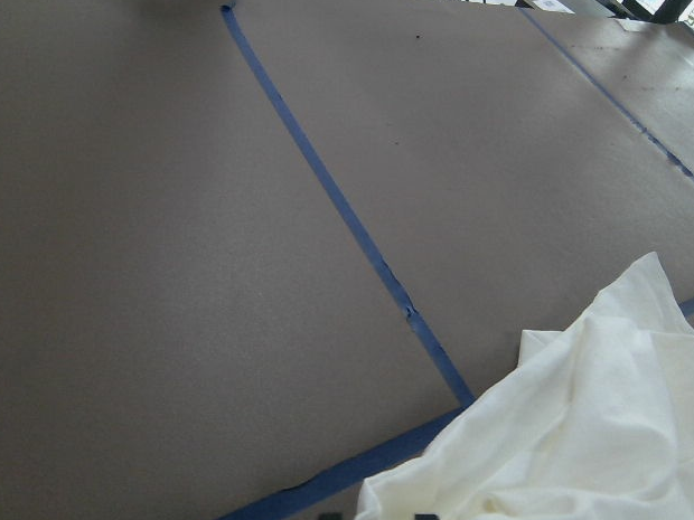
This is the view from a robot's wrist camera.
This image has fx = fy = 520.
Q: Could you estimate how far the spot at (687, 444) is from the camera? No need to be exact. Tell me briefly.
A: The spot at (687, 444) lies at roughly 27 cm from the camera.
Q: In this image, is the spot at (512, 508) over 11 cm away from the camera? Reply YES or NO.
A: YES
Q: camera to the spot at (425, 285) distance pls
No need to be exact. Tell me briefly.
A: The estimated depth of the spot at (425, 285) from the camera is 30 cm.
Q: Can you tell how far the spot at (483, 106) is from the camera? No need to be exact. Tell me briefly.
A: In this image, the depth of the spot at (483, 106) is roughly 46 cm.
